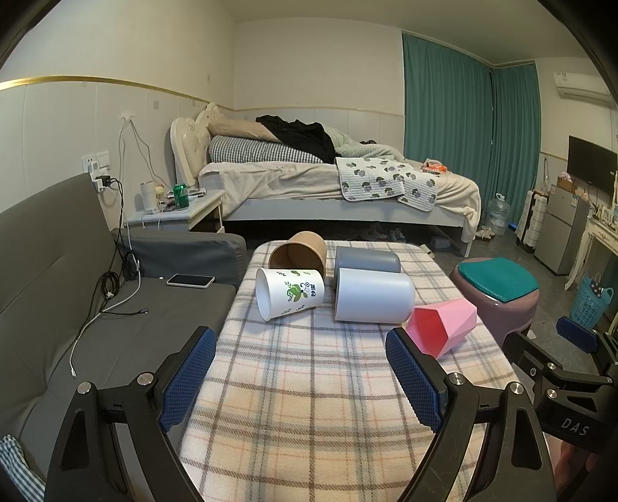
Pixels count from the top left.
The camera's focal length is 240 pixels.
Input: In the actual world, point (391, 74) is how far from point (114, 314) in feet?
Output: 11 feet.
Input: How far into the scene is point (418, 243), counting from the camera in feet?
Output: 6 feet.
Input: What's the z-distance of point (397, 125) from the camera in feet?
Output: 8 feet.
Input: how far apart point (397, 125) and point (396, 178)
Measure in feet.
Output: 6 feet.
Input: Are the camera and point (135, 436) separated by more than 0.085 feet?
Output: Yes.
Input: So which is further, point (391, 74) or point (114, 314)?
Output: Point (391, 74).
